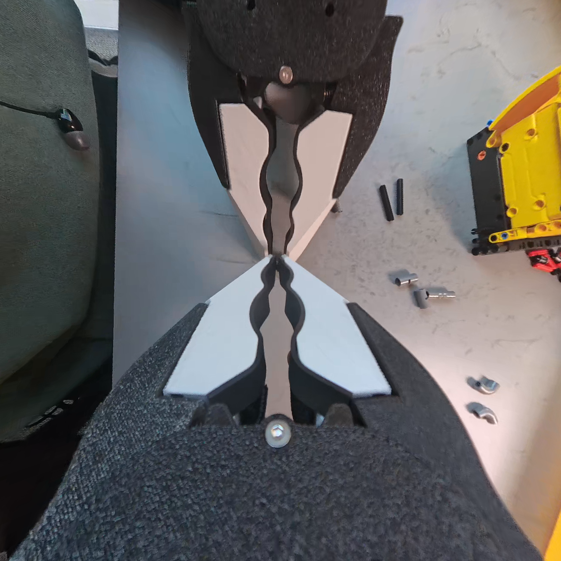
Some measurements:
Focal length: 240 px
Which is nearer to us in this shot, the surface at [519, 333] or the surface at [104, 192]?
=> The surface at [104, 192]
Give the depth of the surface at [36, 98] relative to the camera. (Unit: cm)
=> 12.9 cm
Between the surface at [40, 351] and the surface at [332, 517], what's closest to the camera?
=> The surface at [332, 517]
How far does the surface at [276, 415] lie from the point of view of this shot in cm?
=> 16.9 cm
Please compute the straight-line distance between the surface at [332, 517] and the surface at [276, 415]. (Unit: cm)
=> 14.1 cm
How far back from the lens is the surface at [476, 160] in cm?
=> 20.6 cm
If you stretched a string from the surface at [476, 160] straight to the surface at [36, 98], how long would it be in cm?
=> 31.5 cm
